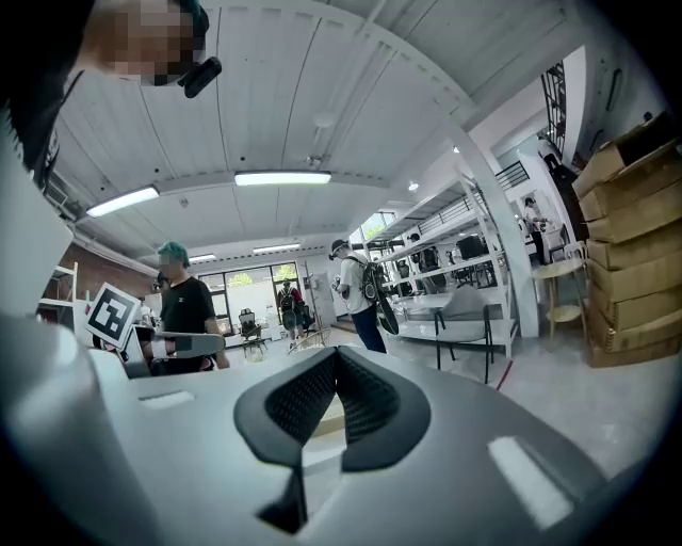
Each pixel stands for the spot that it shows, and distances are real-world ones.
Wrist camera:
How far is pixel [308, 211] to pixel [271, 343]? approx 359 centimeters
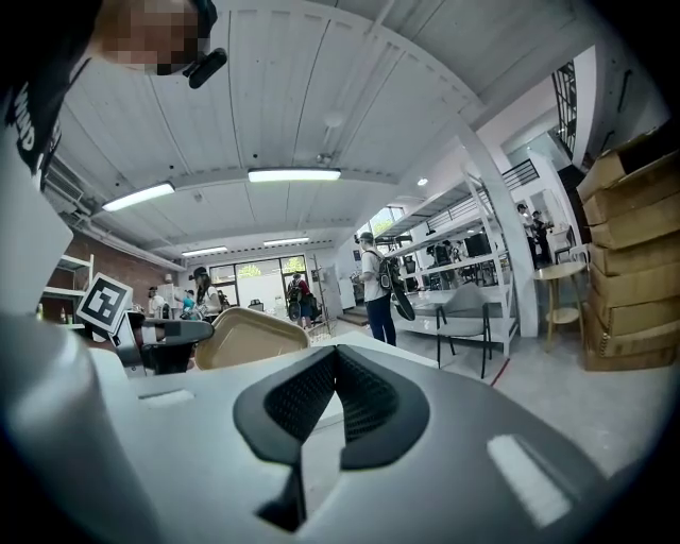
How far is pixel [291, 150] to pixel [320, 152]? approx 40 centimeters
